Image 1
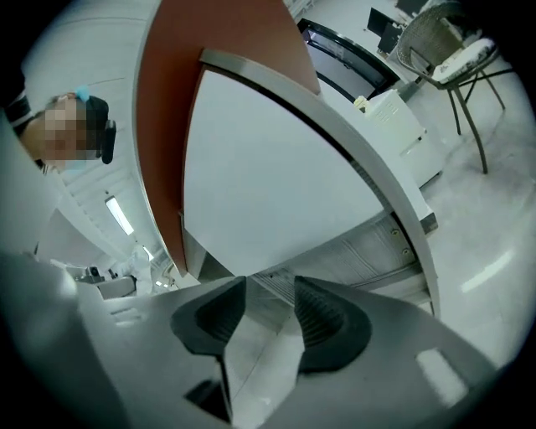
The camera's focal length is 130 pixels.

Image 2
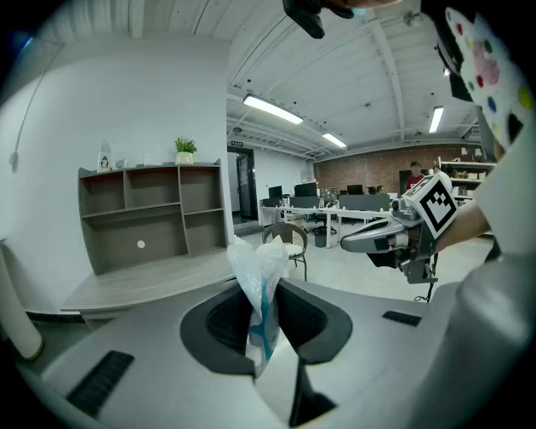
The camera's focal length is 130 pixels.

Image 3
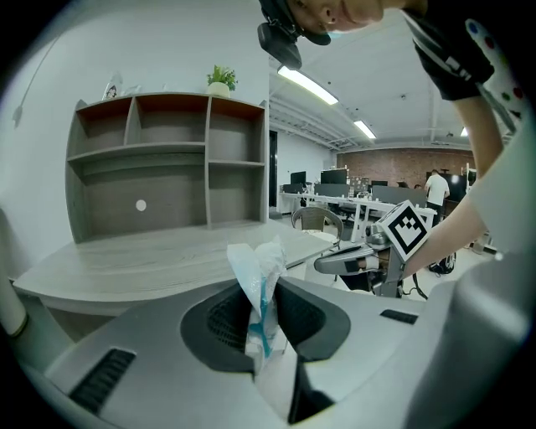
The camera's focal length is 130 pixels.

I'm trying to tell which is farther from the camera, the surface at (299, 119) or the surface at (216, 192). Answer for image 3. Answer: The surface at (299, 119).
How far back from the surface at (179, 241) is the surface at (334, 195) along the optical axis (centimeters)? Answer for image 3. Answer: Around 196.8 cm.
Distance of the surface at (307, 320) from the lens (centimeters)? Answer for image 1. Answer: Around 7.6 cm.
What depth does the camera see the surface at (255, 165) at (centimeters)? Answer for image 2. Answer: Around 405.7 cm.
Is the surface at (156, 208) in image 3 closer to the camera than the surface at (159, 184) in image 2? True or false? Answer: True.
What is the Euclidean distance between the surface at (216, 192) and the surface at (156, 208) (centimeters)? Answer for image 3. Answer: Around 28.9 cm.
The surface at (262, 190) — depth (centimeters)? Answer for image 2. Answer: Around 426.6 cm.
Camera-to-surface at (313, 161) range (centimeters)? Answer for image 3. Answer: Around 441.5 cm.
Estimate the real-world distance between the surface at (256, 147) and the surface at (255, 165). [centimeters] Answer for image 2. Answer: Around 65.7 cm.
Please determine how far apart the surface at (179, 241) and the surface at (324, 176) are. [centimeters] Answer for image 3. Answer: Around 285.4 cm.
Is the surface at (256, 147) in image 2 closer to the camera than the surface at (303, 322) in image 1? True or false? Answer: False.
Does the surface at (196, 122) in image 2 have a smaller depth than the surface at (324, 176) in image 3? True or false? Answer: True.
